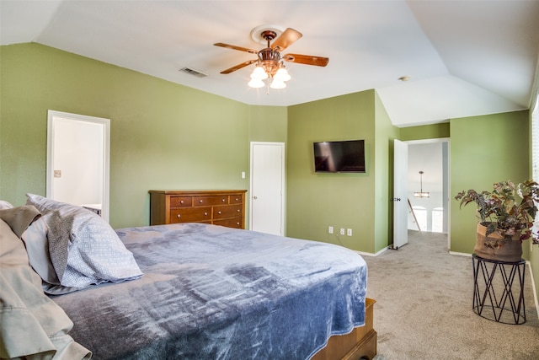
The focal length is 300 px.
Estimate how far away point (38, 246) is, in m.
1.12
